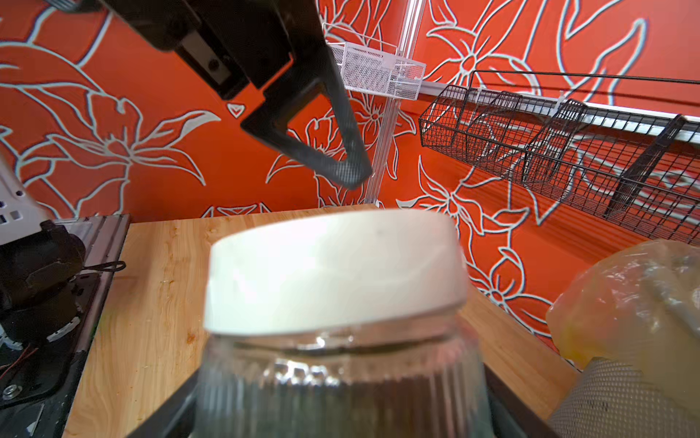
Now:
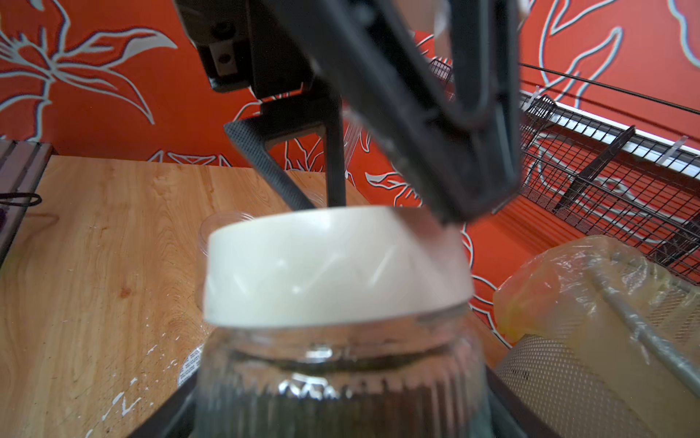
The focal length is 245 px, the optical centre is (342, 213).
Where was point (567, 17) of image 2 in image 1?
[580, 20]
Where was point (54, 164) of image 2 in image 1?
[133, 231]
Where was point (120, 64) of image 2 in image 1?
[178, 141]
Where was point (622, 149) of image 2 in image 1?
[676, 139]
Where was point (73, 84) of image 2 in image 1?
[145, 164]
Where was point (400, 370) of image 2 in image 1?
moved
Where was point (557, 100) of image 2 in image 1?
[586, 100]
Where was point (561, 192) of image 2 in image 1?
[612, 193]
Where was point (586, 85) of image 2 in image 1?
[617, 81]
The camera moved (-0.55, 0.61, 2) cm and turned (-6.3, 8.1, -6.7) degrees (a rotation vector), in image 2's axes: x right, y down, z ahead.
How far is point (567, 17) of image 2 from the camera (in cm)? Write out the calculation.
Match in image 1: (580, 20)
Lens distortion: small, but non-square pixels can throw off triangulation
Estimated depth ≈ 42.6 cm
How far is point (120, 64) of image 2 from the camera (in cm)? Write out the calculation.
Match in image 1: (178, 141)
Lens distortion: small, but non-square pixels can throw off triangulation
Estimated depth ≈ 48.8 cm
